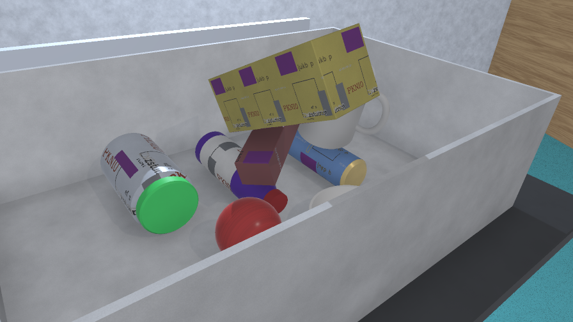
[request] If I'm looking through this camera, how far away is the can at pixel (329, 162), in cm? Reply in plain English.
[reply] Roughly 55.1 centimeters from the viewpoint.
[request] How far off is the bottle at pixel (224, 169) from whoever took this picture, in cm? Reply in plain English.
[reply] Roughly 52.1 centimeters from the viewpoint.
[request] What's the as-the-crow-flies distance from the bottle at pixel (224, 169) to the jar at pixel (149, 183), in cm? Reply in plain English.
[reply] I get 11.2 centimeters.
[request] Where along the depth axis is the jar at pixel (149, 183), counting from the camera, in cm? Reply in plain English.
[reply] It's roughly 43.6 centimeters from the lens.
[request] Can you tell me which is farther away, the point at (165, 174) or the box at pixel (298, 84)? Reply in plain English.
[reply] the point at (165, 174)
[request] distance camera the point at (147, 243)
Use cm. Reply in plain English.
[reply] 45.5 centimeters, roughly.
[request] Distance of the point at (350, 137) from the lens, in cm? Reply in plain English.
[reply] Its depth is about 56.3 centimeters.
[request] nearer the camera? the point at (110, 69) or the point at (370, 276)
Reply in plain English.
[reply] The point at (370, 276), I think.
